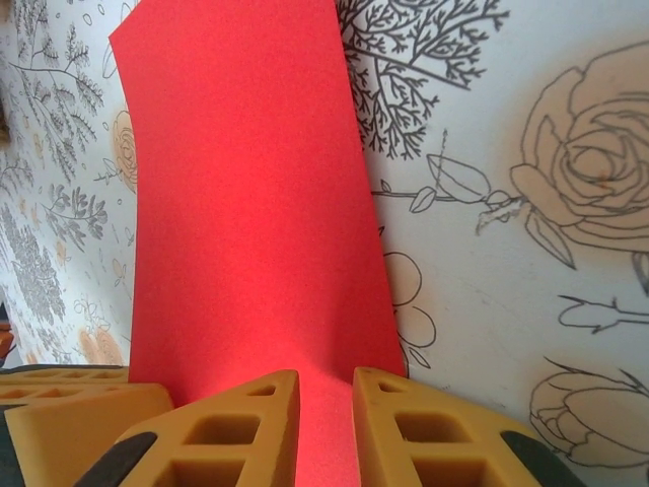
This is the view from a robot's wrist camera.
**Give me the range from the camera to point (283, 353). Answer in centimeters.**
About 10.6 cm from the camera.

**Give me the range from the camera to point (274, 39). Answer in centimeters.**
About 8.3 cm from the camera.

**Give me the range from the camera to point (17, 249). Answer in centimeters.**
About 33.7 cm from the camera.

